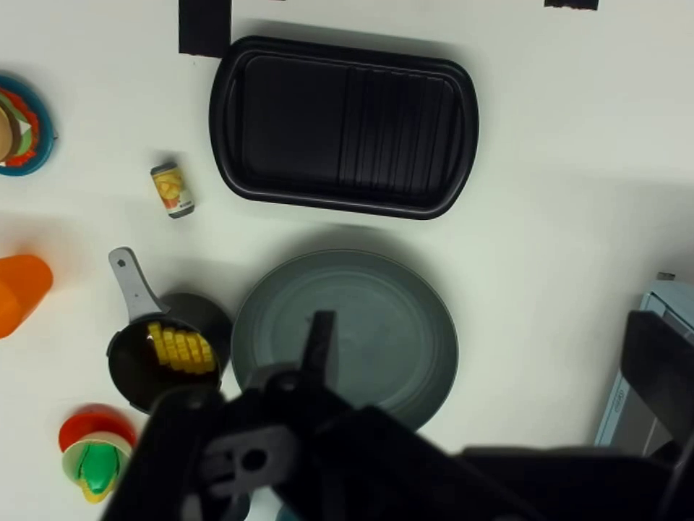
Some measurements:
the small can seen at column 171, row 189 depth (mm) = 542
shallower of the spot at pixel column 48, row 26 and the bowl seen at column 97, row 427 = spot at pixel column 48, row 26
sensor-to-yellow potato chips seen at column 183, row 349 distance (mm) = 554
estimated depth of the black ridged tray seen at column 345, row 130 (mm) = 529
